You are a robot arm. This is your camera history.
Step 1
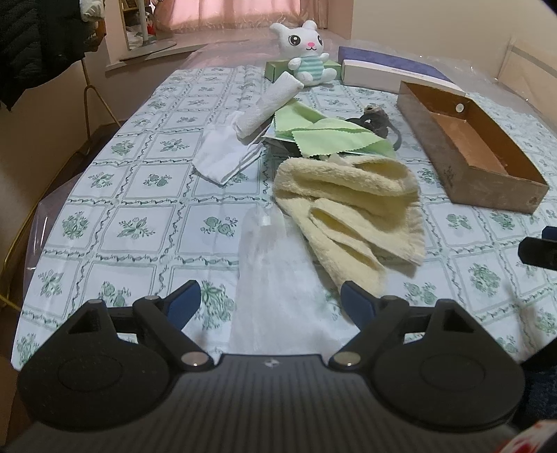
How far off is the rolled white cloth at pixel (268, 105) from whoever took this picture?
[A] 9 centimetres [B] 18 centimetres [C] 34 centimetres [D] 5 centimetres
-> C
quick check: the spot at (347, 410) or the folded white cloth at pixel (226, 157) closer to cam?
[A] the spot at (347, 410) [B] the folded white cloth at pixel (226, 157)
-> A
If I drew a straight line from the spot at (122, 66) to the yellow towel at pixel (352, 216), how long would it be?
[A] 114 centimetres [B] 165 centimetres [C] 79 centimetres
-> B
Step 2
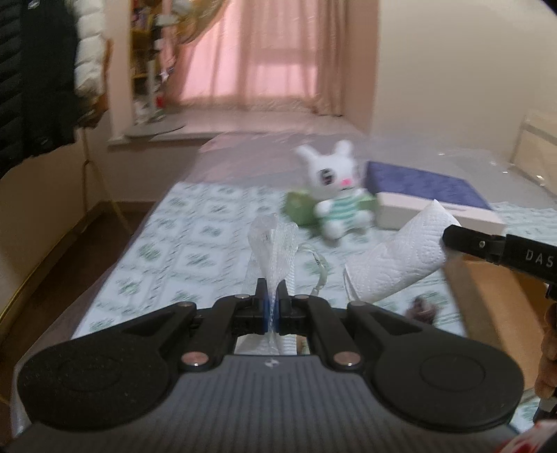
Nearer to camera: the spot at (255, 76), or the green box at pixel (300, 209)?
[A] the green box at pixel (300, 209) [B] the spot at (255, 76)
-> A
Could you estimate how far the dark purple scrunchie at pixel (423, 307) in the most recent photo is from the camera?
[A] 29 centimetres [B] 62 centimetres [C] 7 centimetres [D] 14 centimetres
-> A
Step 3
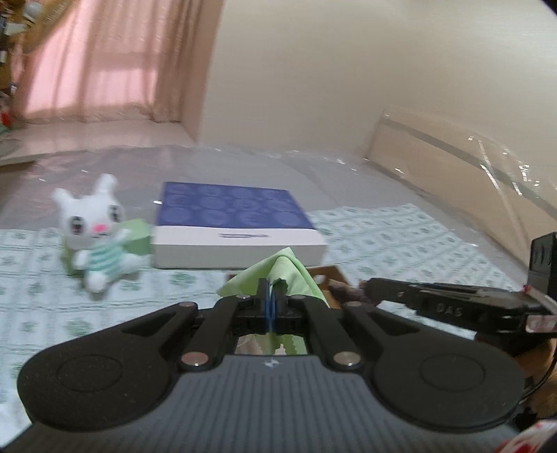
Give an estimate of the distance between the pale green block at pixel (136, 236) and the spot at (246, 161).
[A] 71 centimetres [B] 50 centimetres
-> A
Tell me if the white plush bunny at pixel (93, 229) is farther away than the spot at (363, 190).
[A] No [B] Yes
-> A
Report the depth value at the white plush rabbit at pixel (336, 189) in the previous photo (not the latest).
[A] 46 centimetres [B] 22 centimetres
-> A
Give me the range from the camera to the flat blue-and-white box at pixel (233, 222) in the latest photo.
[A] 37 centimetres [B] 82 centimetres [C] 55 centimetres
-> C
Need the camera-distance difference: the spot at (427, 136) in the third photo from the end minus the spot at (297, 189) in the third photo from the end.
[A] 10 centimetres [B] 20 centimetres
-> A
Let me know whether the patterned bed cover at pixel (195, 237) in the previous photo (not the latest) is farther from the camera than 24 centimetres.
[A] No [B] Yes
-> B
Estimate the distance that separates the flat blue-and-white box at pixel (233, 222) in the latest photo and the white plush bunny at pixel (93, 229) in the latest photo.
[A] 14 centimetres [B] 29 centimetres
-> B
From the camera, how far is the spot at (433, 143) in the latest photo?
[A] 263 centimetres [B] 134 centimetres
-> B
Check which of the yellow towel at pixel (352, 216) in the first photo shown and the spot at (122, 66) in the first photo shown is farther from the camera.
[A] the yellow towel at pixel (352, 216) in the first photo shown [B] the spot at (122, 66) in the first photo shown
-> B
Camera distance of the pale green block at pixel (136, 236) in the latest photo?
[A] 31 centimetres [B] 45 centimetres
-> B
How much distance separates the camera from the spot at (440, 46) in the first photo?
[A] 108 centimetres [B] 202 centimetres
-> A
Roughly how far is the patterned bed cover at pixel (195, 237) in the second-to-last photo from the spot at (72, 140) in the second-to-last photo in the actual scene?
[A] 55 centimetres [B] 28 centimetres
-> A
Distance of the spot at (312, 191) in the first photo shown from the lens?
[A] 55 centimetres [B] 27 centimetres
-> B
